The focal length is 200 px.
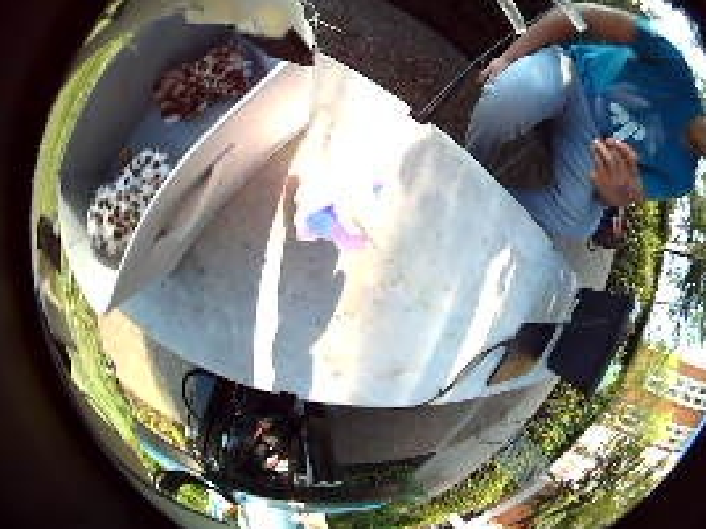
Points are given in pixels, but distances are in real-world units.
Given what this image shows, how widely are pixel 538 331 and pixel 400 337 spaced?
1.874ft

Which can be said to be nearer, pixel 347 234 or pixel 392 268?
pixel 347 234

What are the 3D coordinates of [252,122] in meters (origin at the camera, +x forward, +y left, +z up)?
(0.135, 0.092, 0.113)

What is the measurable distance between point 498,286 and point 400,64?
101.4 centimetres

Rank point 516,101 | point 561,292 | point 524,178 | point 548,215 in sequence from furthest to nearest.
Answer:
point 524,178 → point 561,292 → point 548,215 → point 516,101

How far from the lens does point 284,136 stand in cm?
21.7

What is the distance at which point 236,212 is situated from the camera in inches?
10.25

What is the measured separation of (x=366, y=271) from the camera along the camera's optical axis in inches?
12.68

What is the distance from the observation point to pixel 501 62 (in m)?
0.250

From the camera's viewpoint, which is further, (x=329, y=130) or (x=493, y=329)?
(x=493, y=329)

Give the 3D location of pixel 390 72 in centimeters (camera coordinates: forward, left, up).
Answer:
(61.9, -12.8, 84.6)

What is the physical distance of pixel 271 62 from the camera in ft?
0.519

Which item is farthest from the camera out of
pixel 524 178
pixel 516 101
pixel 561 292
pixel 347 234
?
pixel 524 178

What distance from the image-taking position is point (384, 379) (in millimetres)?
412

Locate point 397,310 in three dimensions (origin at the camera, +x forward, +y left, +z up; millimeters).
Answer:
(357, -79, -85)

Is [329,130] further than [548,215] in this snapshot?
No

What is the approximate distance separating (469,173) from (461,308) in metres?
0.284

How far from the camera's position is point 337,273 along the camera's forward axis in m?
0.314

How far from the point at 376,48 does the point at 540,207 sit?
3.203 ft

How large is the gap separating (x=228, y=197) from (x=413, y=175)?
0.929 feet

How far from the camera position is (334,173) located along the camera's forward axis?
271mm

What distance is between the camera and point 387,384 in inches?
16.56

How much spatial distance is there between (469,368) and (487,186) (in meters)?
0.475
